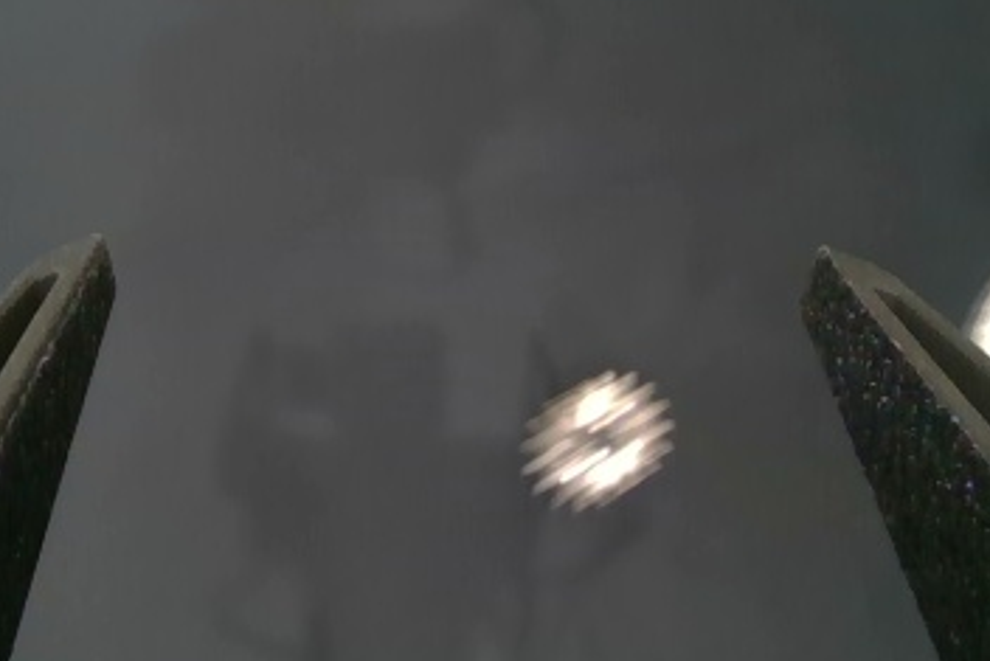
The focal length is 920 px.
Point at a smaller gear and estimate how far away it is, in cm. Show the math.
Position in the image: (600, 437)
Opposite edges: (531, 484), (658, 400)
Apparent size = sqrt((658 - 531)^2 + (484 - 400)^2) = 152 px
Actual size ≈ 5.8 cm
Distance = focal length * actual size / apparent size = 920 * 5.8 / 152 = 35.1 cm
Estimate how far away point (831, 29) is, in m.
0.351
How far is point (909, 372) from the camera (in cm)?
9.8
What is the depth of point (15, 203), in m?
0.345
